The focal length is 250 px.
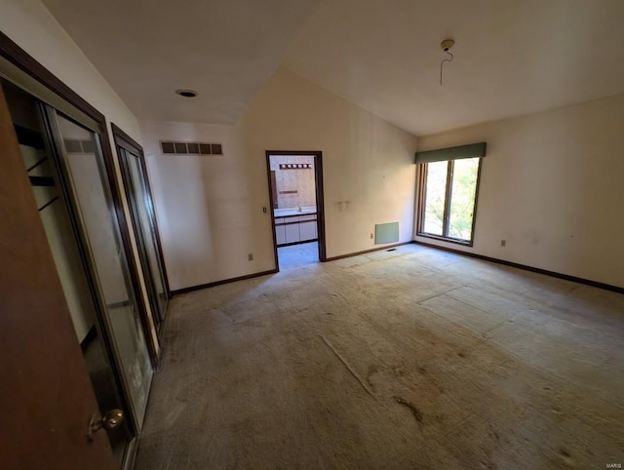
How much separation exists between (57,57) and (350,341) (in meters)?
2.66

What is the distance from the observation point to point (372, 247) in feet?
16.2

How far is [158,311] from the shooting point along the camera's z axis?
265 centimetres

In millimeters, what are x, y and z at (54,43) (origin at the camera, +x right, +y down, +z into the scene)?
(-1218, -905, 1157)

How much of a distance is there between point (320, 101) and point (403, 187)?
7.81ft

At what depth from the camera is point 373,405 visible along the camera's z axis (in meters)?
1.63

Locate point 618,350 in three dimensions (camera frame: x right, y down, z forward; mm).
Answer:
(2517, 948, 2012)

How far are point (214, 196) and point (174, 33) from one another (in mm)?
2221

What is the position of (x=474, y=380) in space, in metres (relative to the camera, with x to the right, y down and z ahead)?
(1.18, 1.06, 1.78)

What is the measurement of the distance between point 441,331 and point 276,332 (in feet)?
5.25

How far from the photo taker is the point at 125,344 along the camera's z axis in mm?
1540

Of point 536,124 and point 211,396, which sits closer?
point 211,396

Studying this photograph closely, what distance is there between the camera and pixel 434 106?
3592mm

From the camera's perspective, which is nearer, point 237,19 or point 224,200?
point 237,19

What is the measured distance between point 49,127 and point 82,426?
124 centimetres

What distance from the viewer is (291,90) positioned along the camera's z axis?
363 centimetres

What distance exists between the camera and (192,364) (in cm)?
208

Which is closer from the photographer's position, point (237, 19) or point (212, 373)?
point (237, 19)

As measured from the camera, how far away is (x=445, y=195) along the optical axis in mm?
4719

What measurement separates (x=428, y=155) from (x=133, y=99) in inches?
181

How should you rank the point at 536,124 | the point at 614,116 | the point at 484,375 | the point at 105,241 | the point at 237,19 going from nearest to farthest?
the point at 237,19, the point at 105,241, the point at 484,375, the point at 614,116, the point at 536,124

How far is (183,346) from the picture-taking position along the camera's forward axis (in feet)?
7.58

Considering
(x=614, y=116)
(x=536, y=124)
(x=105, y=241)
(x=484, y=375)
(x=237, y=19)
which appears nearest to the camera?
(x=237, y=19)
